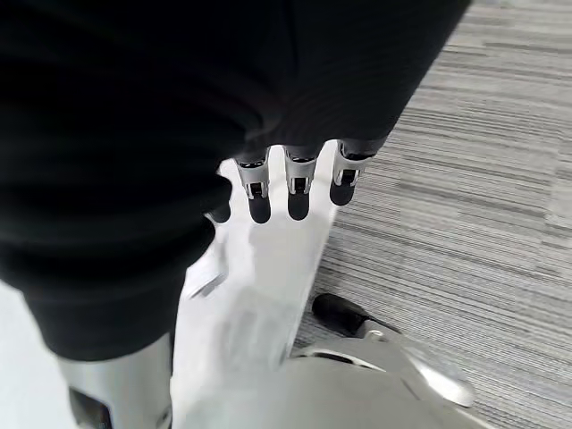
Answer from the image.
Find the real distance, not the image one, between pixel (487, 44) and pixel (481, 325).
0.626 metres
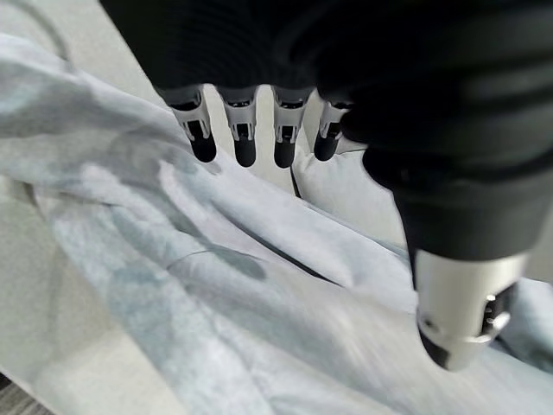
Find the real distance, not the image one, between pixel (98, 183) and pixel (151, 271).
0.076 metres
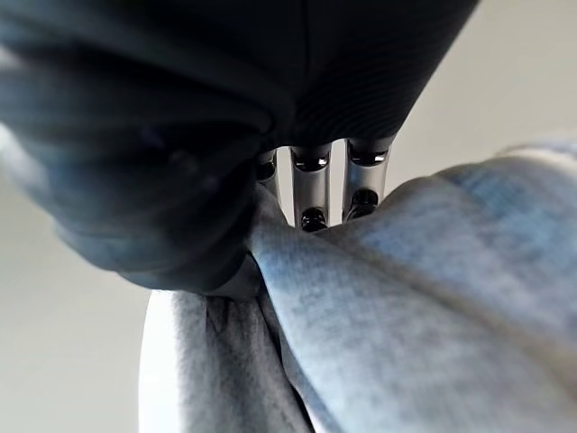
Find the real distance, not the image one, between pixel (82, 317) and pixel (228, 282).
0.531 metres
